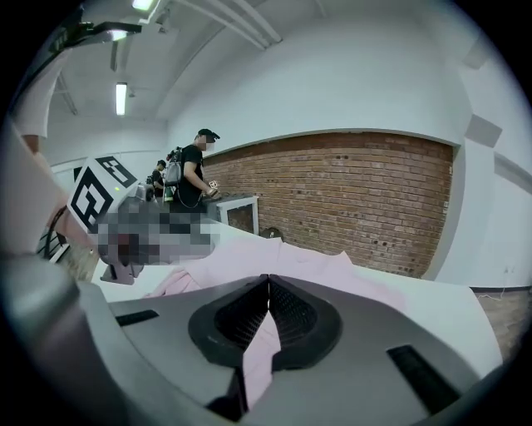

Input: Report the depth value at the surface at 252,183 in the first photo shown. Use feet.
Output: 5.4
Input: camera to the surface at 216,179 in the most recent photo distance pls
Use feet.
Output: 6.8
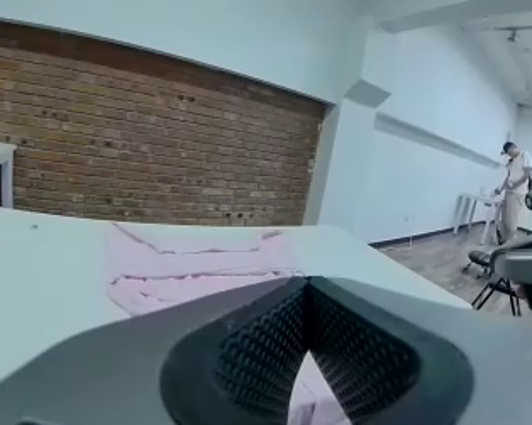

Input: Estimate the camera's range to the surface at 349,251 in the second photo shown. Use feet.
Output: 2.6
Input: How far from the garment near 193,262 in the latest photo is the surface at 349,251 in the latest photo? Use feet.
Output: 1.6
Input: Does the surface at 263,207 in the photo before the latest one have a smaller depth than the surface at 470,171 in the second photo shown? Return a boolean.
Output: True
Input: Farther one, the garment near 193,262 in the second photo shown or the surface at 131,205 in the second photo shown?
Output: surface at 131,205 in the second photo shown
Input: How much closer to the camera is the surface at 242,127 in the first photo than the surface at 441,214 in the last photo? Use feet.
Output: 7.0
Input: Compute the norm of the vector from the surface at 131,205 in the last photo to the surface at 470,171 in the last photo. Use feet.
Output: 16.0
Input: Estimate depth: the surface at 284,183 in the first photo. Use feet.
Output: 4.6
